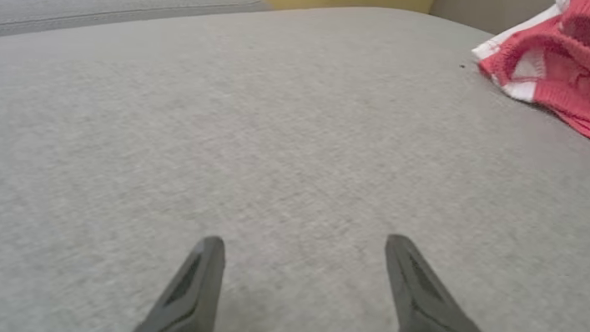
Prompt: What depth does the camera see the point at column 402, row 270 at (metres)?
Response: around 0.090 metres

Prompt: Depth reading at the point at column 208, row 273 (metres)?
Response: around 0.090 metres

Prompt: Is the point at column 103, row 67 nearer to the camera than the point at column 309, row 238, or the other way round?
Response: the point at column 309, row 238

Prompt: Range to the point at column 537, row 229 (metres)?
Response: around 0.158 metres

